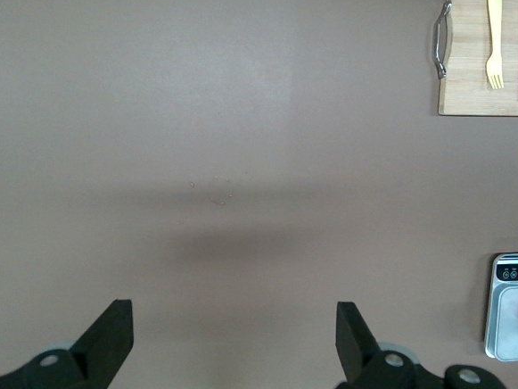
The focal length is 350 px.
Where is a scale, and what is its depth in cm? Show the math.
Pixel: (513, 304)
Opposite edges: (512, 252), (512, 360)
Size in the image = 360 - 252 = 108 px
Actual size ~ 20.1 cm
Depth = focal length * actual size / size in the image = 350 * 20.1 / 108 = 65.1 cm
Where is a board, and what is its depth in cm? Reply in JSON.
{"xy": [468, 69], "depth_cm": 56.3}
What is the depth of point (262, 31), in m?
0.535
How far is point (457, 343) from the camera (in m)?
0.651
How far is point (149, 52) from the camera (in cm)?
52.6
